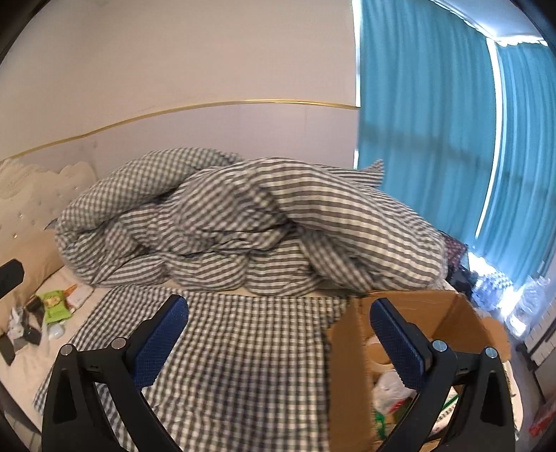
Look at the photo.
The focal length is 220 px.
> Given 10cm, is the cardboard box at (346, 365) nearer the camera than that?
no
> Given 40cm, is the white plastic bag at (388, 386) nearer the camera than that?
yes
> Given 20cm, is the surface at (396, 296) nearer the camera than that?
no
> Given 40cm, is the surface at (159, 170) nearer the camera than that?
no
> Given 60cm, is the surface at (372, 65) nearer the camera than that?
no
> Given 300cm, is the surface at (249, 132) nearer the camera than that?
yes
